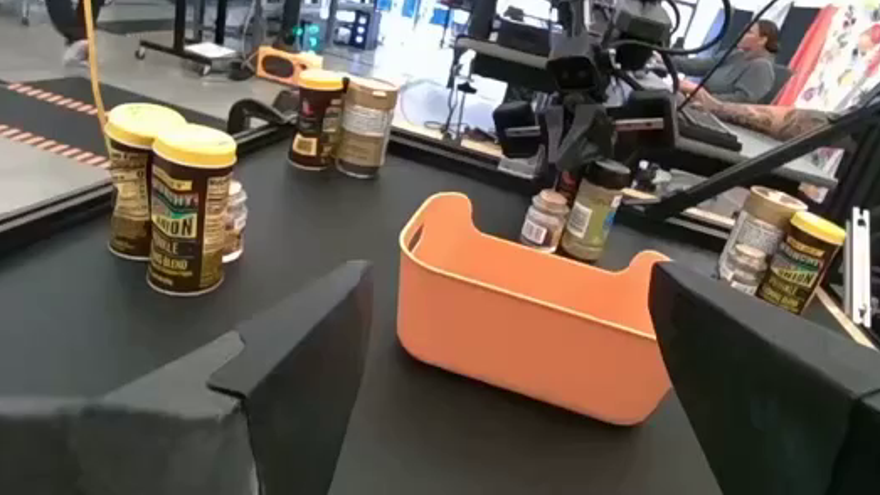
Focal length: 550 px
Determine whether the yellow-lidded jar at [194, 149] is within 130 millimetres of the end-effector fingertips.

No.

